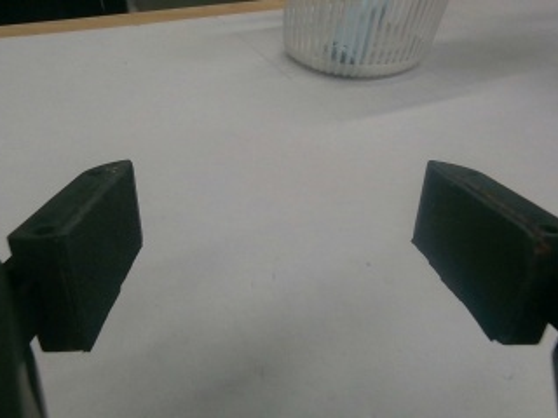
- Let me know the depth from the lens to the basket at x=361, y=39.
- 27.5 cm
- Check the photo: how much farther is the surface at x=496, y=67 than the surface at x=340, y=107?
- 7.6 cm
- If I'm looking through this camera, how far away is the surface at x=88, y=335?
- 7.3 cm
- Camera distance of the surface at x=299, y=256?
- 16.6 cm
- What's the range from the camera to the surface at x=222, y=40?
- 33.6 cm
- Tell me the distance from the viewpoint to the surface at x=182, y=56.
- 30.5 cm
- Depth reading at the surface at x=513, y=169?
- 22.9 cm
